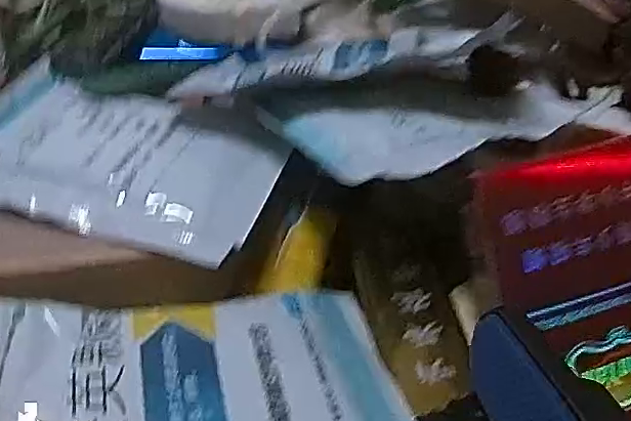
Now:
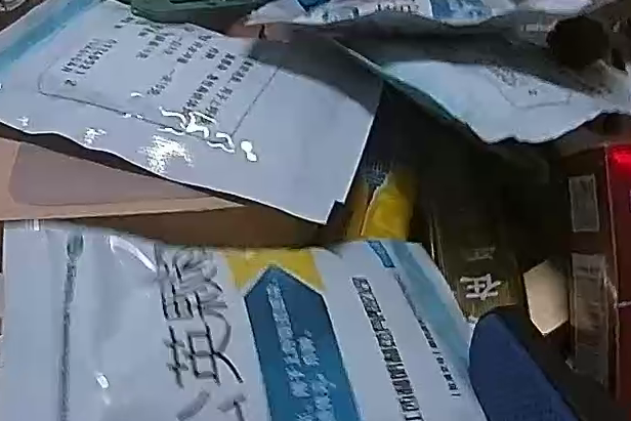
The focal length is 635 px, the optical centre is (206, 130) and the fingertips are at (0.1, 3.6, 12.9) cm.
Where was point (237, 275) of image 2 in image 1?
[138, 328]
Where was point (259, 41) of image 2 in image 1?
[182, 109]
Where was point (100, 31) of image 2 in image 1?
[51, 112]
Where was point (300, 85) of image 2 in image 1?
[215, 145]
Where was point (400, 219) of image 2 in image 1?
[314, 252]
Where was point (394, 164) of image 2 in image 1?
[309, 204]
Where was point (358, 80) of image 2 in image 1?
[273, 134]
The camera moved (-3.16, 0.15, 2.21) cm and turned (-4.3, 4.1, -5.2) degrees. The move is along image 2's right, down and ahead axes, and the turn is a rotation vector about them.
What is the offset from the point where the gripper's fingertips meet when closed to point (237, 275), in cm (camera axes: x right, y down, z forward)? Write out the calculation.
In image 1: (138, 328)
Lens distortion: small
Without the rotation = (138, 328) rotated by (4.3, -4.1, 5.2) degrees = (78, 270)
Shift in x = 78 - 237 = -159 px
Pixels from centre = 78 - 206 = -128 px
Depth = (focal length * move right - pixels from centre * move ahead) / shift = (635 * (-3.16) - (-128) * 2.21) / (-159) = (-2006.6 - (-282.88)) / (-159) = -1723.72 / (-159) = 10.8 cm
Right of the camera = (x - centre x) * depth / focal length = (237 - 206) * 10.8 / 635 = 0.5 cm
Down from the camera = (y - centre y) * depth / focal length = (275 - 130) * 10.8 / 635 = 2.5 cm
From the fingertips = (right, down, depth) - fingertips = (0.5, 2.5, 10.8) - (0.1, 3.6, 12.9) = (0.4, -1.1, -2.1) cm
Would closing now pinch that exact spot? maybe
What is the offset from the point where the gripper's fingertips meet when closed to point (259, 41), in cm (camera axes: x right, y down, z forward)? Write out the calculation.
In image 1: (182, 109)
Lens distortion: small
Without the rotation = (182, 109) rotated by (4.3, -4.1, 5.2) degrees = (140, 57)
Shift in x = 140 - 259 = -119 px
Pixels from centre = 140 - 206 = -66 px
Depth = (focal length * move right - pixels from centre * move ahead) / shift = (635 * (-3.16) - (-66) * 2.21) / (-119) = (-2006.6 - (-145.86)) / (-119) = -1860.74 / (-119) = 15.6 cm
Right of the camera = (x - centre x) * depth / focal length = (259 - 206) * 15.6 / 635 = 1.3 cm
Down from the camera = (y - centre y) * depth / focal length = (41 - 130) * 15.6 / 635 = -2.2 cm
From the fingertips = (right, down, depth) - fingertips = (1.3, -2.2, 15.6) - (0.1, 3.6, 12.9) = (1.2, -5.8, 2.7) cm
Would closing now pinch that exact spot? no
